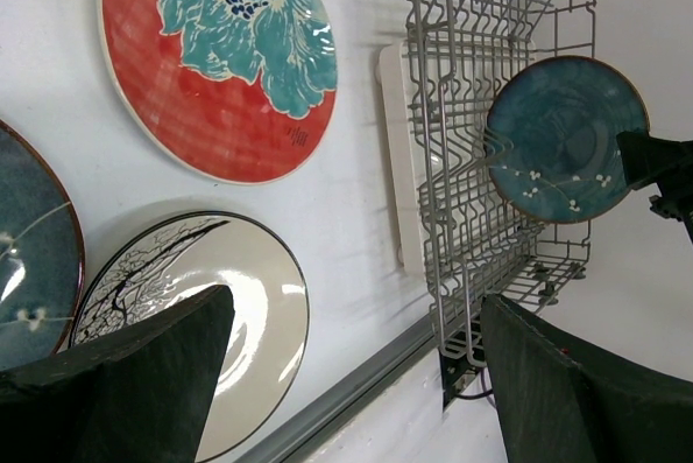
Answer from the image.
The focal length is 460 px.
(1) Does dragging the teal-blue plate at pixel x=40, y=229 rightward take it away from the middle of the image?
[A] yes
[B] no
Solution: B
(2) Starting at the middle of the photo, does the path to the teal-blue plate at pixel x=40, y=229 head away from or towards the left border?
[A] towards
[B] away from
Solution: A
